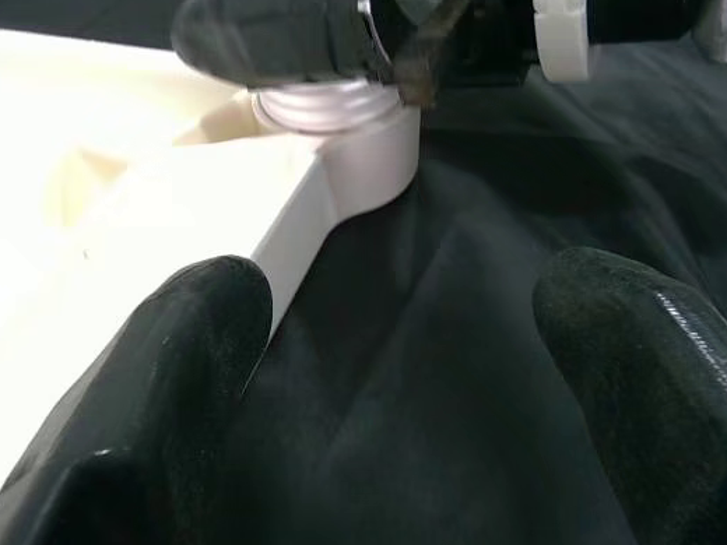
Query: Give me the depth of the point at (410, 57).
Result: 128 millimetres
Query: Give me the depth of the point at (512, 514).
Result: 120 millimetres
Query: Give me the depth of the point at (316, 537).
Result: 121 millimetres
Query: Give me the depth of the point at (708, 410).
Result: 61 millimetres
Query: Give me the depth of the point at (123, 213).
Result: 156 millimetres
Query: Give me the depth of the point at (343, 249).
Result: 170 millimetres
